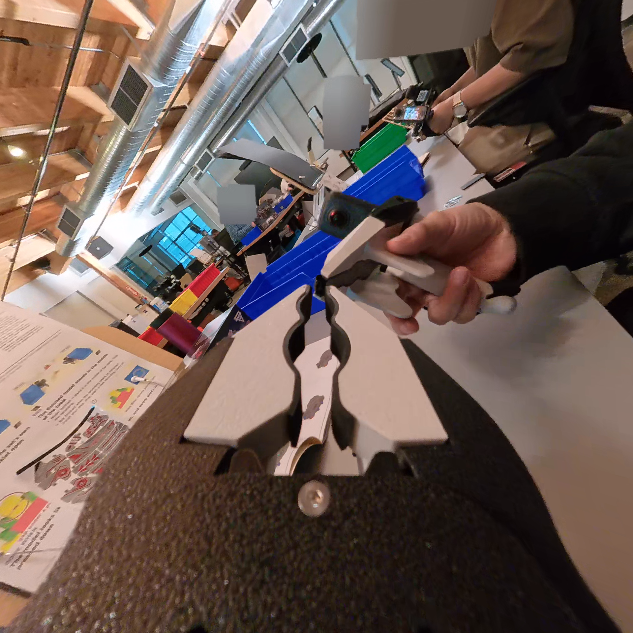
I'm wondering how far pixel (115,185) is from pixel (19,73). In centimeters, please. 160.6 cm.
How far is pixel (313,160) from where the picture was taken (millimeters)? 4346 mm.
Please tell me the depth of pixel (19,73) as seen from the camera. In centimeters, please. 271.3 cm.
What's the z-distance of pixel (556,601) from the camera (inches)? 1.5 in.
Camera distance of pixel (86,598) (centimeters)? 3.9 cm.
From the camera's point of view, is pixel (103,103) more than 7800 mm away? No.
